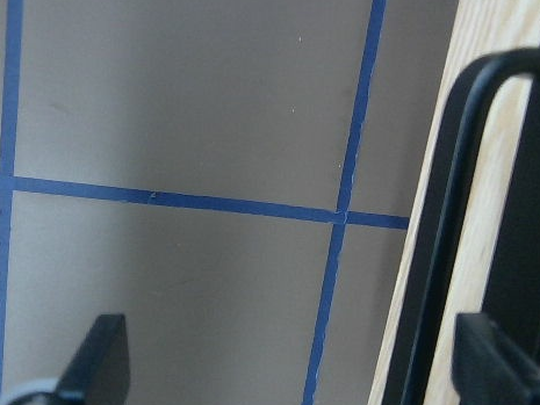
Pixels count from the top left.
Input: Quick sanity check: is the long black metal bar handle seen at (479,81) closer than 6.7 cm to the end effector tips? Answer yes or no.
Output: no
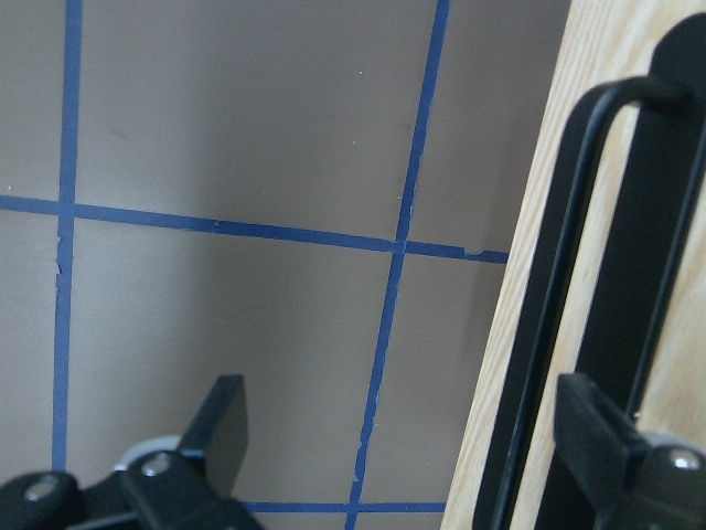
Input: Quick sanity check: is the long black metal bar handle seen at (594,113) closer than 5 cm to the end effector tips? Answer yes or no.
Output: no
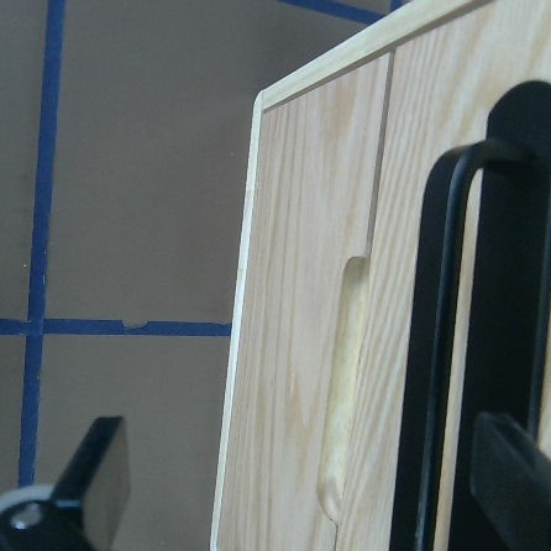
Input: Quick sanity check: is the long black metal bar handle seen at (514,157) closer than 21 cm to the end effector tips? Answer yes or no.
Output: yes
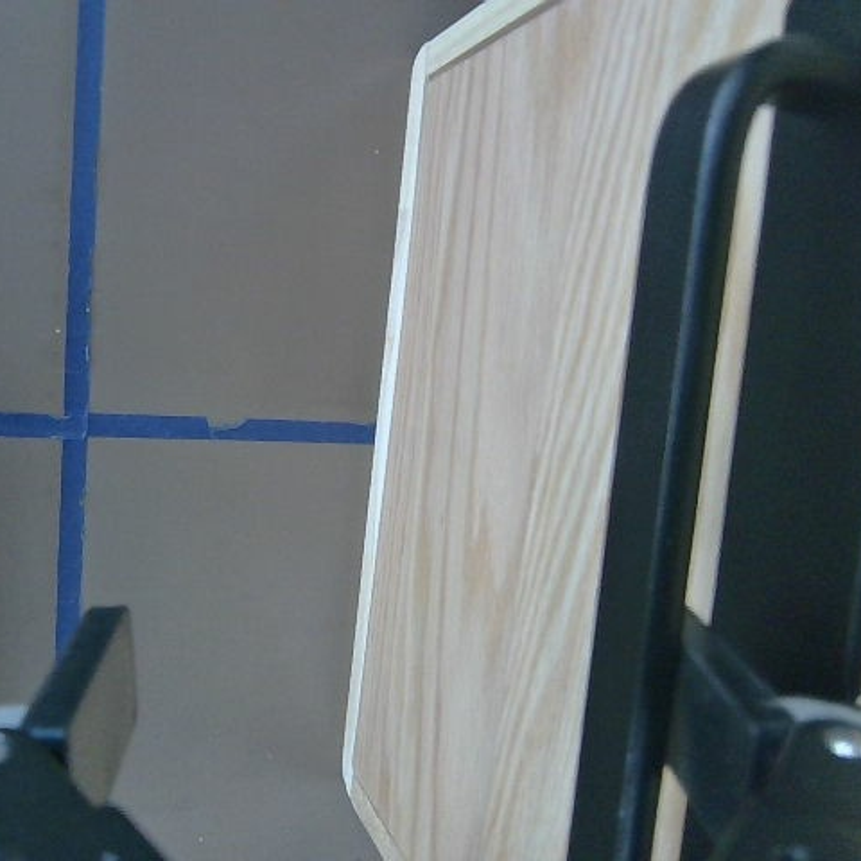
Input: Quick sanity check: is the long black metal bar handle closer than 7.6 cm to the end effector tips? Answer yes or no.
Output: no
